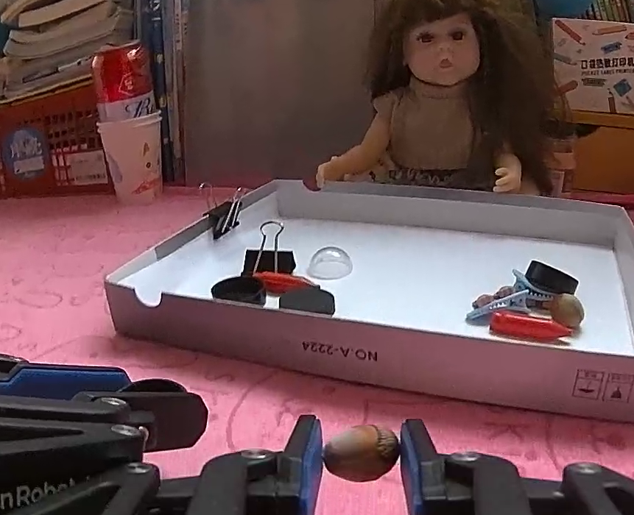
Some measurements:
The camera is separated from pixel (529, 55) by 0.44 metres.
The camera is separated from pixel (244, 130) by 0.62 metres.
The camera is separated from the matching acorn at pixel (566, 312) by 0.28 metres.
The camera is separated from pixel (307, 163) by 0.61 metres.
The camera is separated from pixel (358, 22) by 0.56 metres.
The camera is separated from pixel (588, 9) by 0.49 metres.
The photo places pixel (507, 493) at a depth of 0.08 metres.
